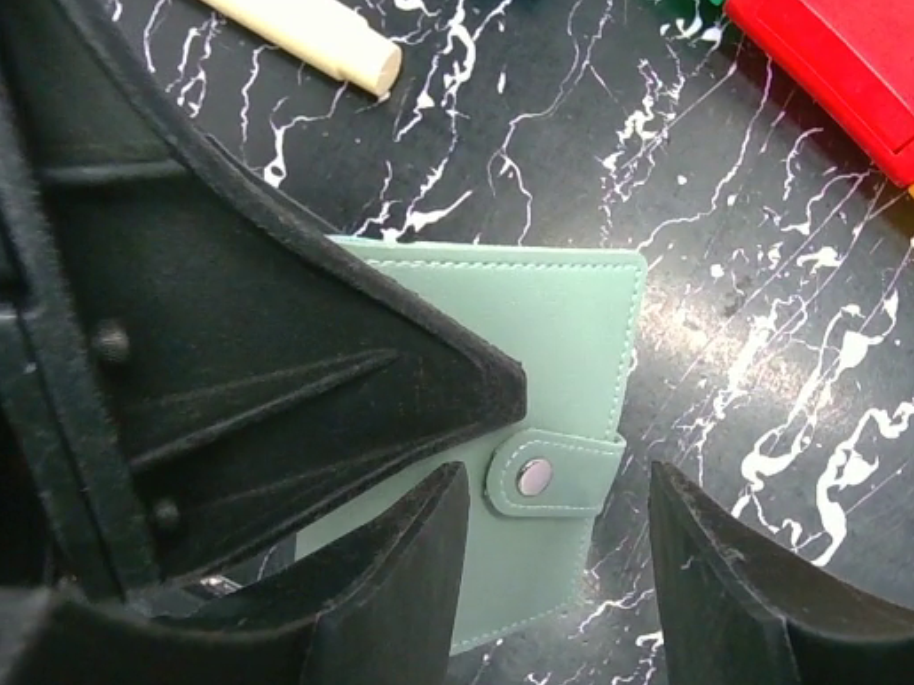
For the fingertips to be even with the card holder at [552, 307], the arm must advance 32 mm.
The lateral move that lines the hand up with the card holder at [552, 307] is 1 mm to the left.
